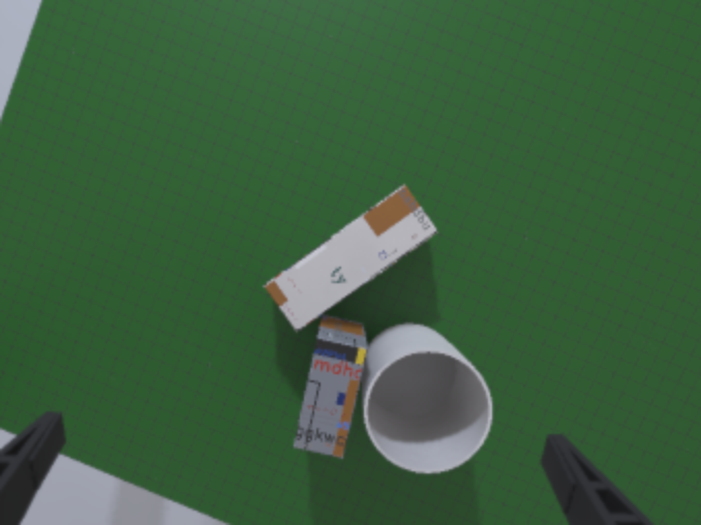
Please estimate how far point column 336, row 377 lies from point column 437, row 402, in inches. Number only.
5.2
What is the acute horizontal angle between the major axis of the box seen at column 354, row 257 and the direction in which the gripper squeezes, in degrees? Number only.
38
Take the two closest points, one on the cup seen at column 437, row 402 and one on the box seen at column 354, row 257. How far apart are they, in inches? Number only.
1.7
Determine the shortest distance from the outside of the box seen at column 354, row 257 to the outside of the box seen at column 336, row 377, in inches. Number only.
0.2
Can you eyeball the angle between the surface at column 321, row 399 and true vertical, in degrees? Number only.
90
